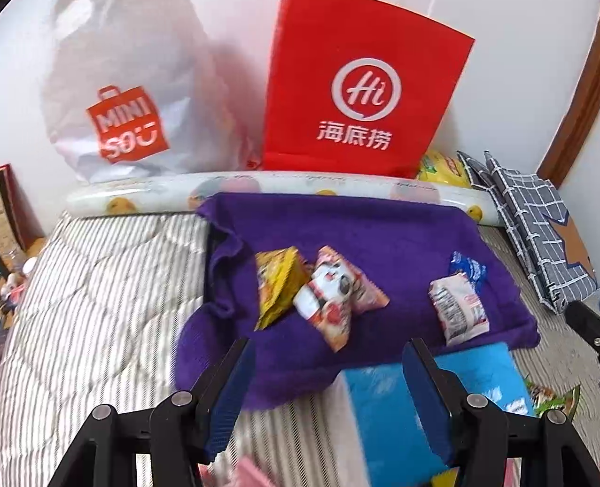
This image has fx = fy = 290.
Operator: I'd like the distance from the camera to the purple towel at (371, 230). (in m)
Robot: 0.345m
Operator: Would you say the yellow packet at (276, 282) is behind the surface at (187, 395), depth-wise, from the camera's view? Write 1 for yes and 0 for no.
Robot: 1
Operator: What distance separates the white packet at (458, 309) from the camera in m?
Robot: 0.250m
Operator: Which has more distance from the camera: the surface at (488, 101) or the white Miniso bag at (127, 89)?
Robot: the surface at (488, 101)
Operator: Now find how far the white Miniso bag at (127, 89) is from the pink panda packet at (338, 297). (in m)
Robot: 0.287m
